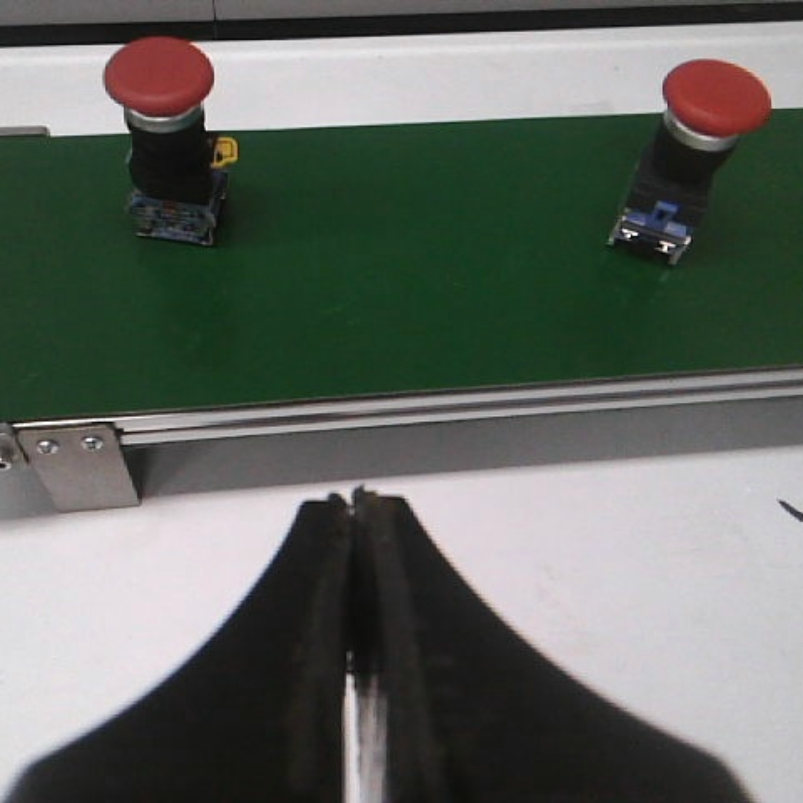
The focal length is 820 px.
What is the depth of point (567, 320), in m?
0.325
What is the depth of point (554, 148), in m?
0.381
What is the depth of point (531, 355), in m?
0.316
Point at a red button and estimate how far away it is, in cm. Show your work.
Location: (158, 76)
Endpoints: (104, 76), (213, 76)
Span in pixels = 213 − 104 = 109 px
True span ≈ 3.7 cm
Depth = focal length × true span ÷ span in pixels = 820 × 3.7 ÷ 109 = 27.8 cm
